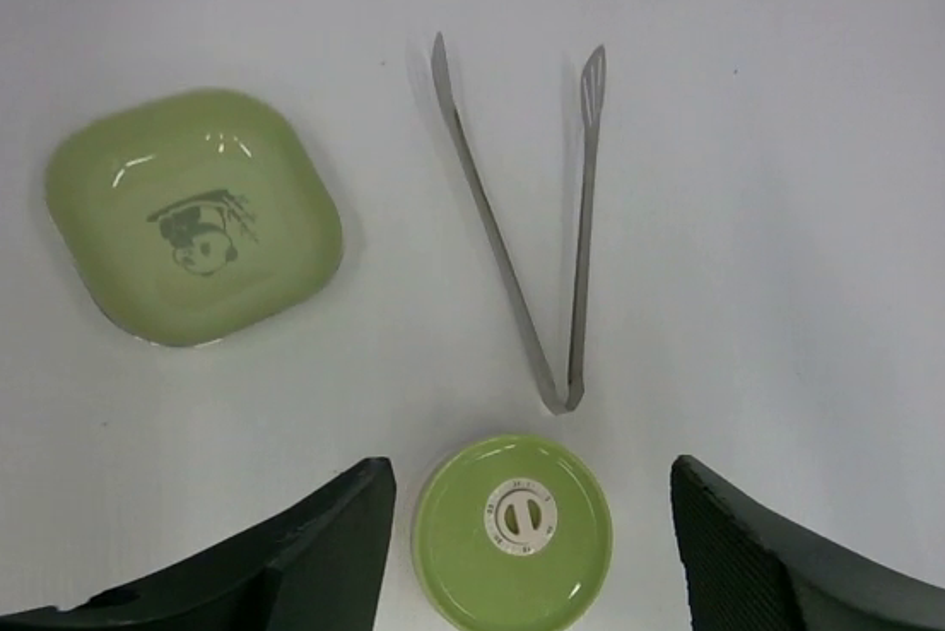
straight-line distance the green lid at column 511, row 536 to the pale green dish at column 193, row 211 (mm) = 278
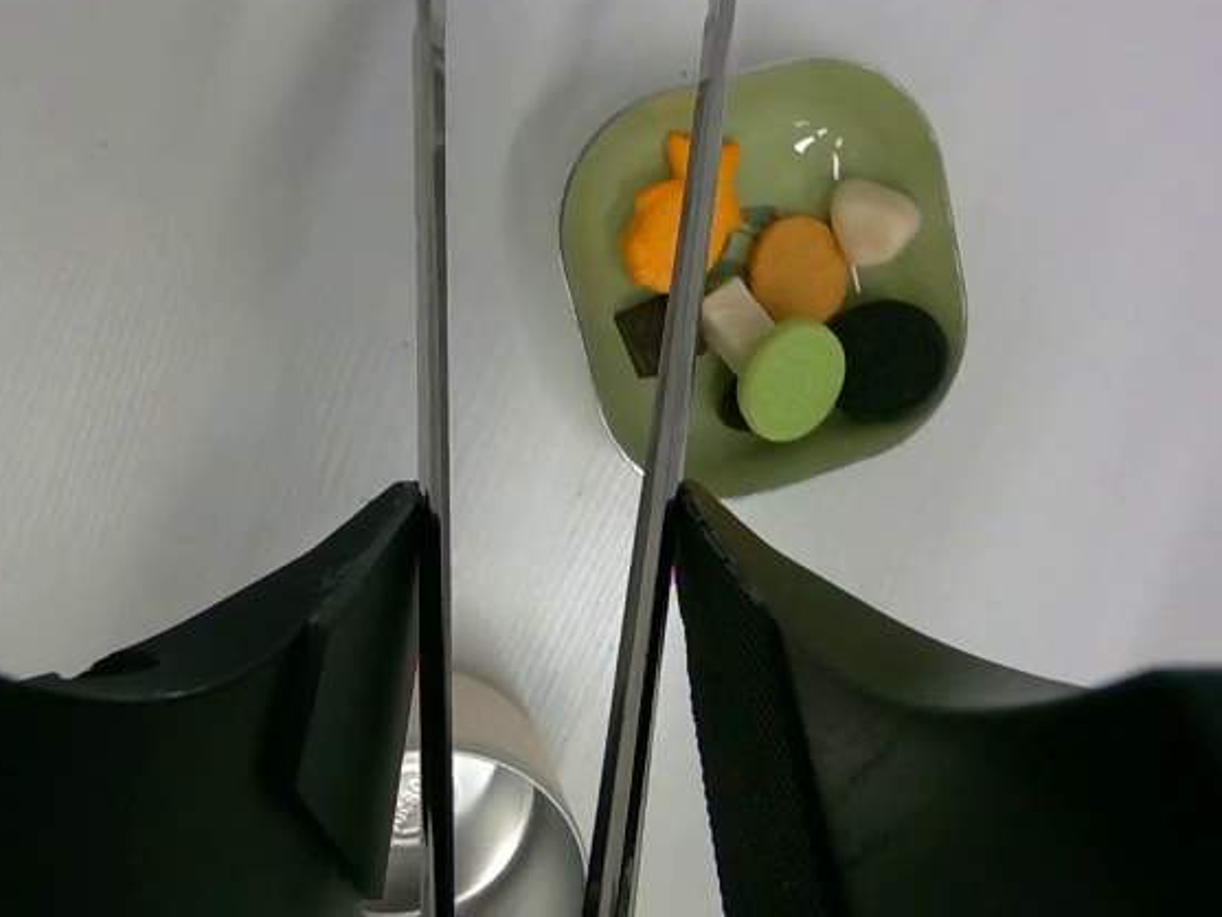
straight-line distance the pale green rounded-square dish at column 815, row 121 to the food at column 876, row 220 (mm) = 43
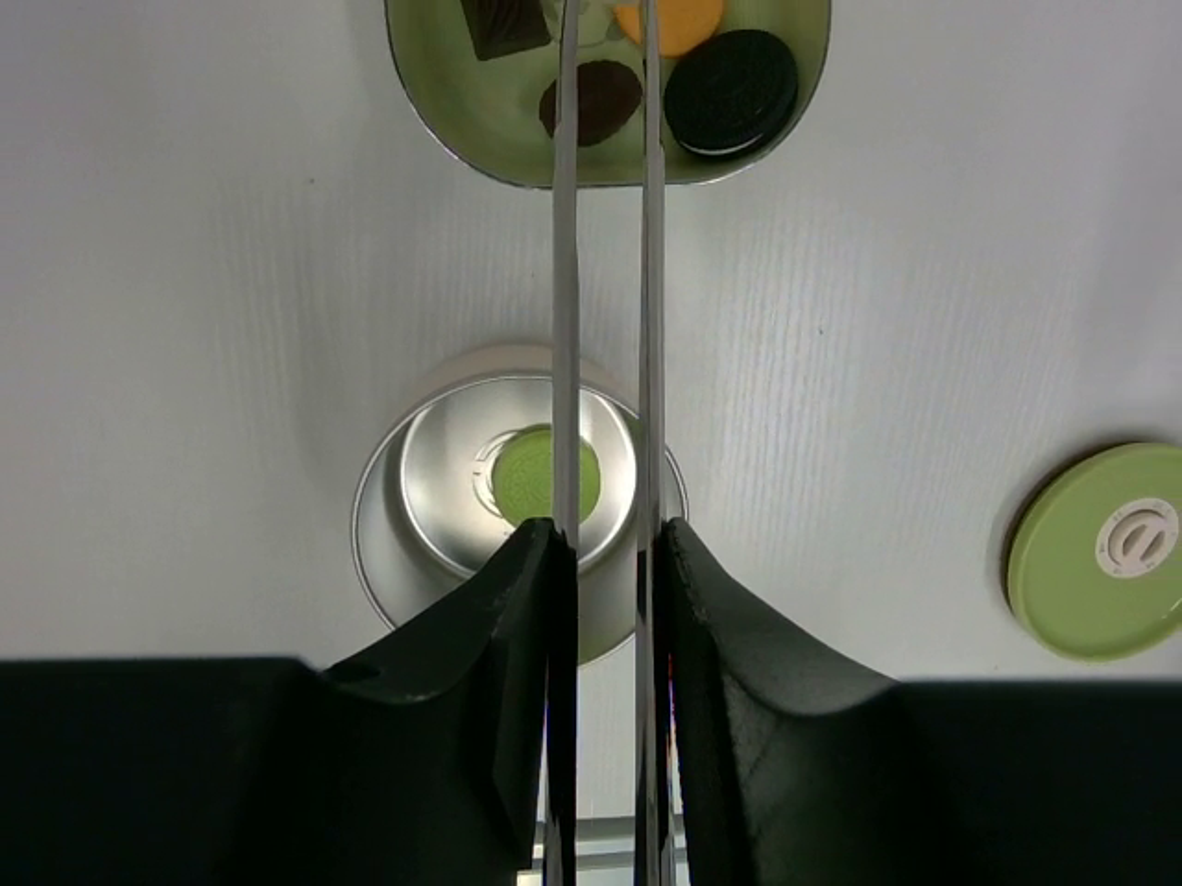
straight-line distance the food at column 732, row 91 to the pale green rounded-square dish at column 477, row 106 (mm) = 88
